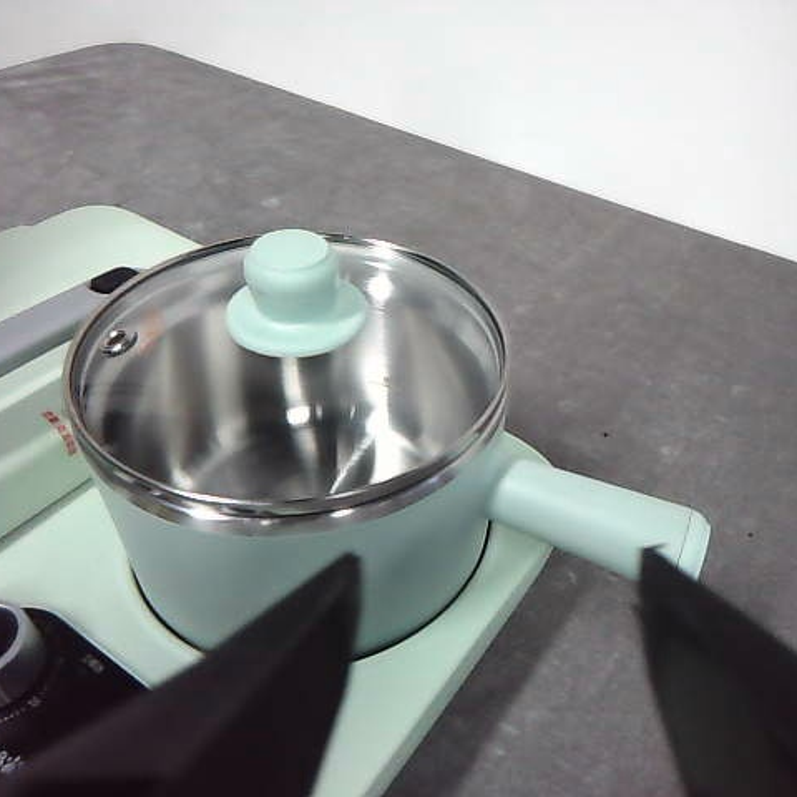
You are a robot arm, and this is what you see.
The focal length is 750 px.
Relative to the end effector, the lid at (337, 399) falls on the left.
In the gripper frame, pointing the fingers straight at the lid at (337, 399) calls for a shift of 2.2 inches left and 0.9 inches down.
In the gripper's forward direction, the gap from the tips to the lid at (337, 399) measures 5.4 inches.
